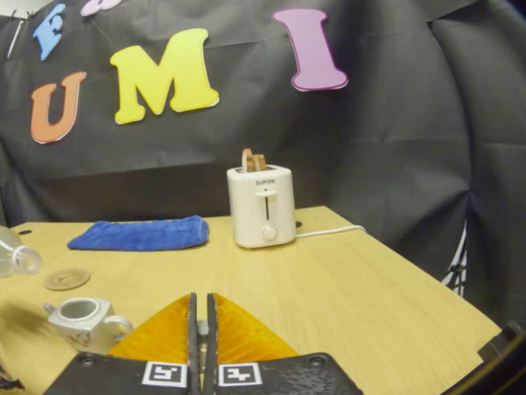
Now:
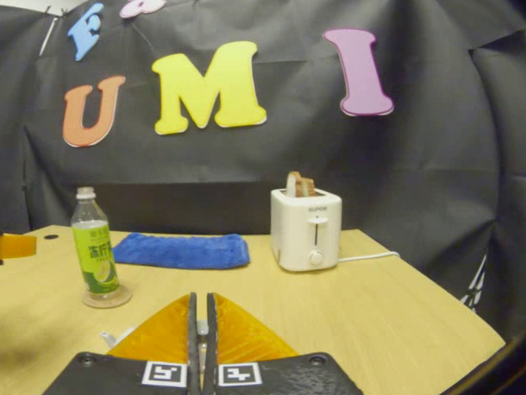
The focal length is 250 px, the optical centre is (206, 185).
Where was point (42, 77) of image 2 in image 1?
[10, 79]
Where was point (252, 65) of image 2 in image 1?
[204, 50]
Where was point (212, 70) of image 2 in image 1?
[166, 58]
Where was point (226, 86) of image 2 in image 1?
[180, 73]
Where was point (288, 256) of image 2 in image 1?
[242, 233]
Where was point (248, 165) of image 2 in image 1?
[204, 147]
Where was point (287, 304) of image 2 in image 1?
[238, 278]
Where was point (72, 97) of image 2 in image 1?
[38, 95]
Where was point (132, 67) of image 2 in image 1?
[92, 62]
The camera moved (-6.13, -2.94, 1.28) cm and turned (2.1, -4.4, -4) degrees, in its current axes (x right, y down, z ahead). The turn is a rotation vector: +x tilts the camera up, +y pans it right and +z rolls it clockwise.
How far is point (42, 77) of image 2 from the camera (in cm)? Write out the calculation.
In image 1: (10, 79)
Lens distortion: too large to triangulate
Estimated depth ≈ 100.6 cm
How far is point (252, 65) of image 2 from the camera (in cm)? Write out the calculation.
In image 1: (204, 50)
Lens distortion: too large to triangulate
Estimated depth ≈ 66.8 cm
